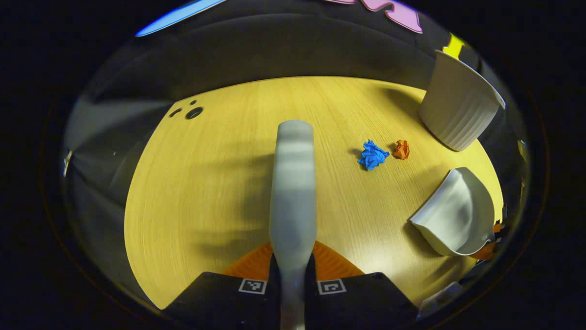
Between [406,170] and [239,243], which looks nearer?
[239,243]

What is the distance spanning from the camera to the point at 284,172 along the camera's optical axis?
11.9 cm

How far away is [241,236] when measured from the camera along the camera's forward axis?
165 mm

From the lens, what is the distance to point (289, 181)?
0.374ft

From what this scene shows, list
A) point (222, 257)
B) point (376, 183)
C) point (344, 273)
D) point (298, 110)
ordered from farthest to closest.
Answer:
1. point (298, 110)
2. point (376, 183)
3. point (222, 257)
4. point (344, 273)

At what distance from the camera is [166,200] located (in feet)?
0.619

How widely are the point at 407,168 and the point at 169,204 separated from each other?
0.405 m

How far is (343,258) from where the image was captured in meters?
0.094

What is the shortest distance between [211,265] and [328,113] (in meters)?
0.355

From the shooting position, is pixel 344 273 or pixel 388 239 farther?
pixel 388 239

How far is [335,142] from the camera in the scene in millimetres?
249

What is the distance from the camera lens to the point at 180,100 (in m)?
0.390

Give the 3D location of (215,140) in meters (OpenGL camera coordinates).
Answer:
(-0.145, 0.054, -0.262)

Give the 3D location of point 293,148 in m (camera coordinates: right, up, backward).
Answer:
(0.001, 0.016, -0.129)

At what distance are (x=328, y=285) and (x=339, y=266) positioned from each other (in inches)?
1.17

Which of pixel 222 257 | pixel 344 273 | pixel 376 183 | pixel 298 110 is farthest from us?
pixel 298 110

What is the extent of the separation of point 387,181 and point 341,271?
0.578 feet

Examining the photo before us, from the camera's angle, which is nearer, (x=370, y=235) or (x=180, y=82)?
(x=370, y=235)

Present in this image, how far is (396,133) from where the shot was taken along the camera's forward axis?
0.261 meters

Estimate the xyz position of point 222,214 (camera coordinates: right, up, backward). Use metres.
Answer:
(-0.092, -0.074, -0.180)

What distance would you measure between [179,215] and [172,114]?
14.39 inches

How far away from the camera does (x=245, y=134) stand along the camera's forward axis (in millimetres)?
268

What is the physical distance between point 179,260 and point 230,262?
8.6 cm
